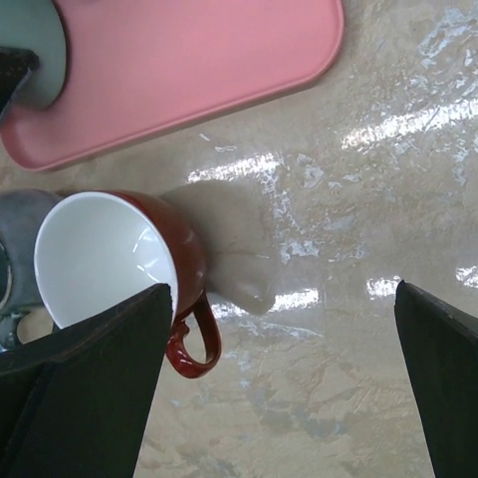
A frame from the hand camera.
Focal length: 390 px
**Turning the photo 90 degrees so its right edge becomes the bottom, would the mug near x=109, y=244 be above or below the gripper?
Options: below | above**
above

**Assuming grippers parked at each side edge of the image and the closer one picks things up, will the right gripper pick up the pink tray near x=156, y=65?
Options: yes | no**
no

